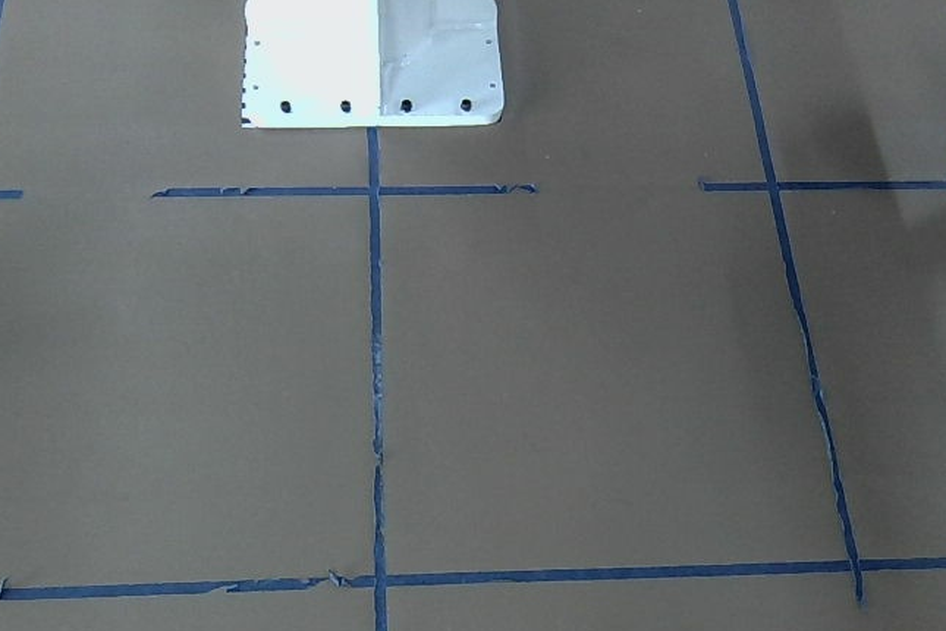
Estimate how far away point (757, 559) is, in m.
0.85
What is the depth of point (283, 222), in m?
0.98
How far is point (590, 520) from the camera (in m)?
0.86
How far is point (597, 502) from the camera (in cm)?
87.2
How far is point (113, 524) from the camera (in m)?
0.85
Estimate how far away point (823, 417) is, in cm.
91.7
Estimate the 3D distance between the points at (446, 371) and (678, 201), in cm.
30.5
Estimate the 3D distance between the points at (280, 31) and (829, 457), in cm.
69.2
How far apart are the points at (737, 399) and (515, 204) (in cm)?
28.8
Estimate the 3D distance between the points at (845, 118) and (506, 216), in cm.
38.5
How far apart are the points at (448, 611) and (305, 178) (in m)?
0.46
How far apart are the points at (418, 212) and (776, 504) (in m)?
0.43
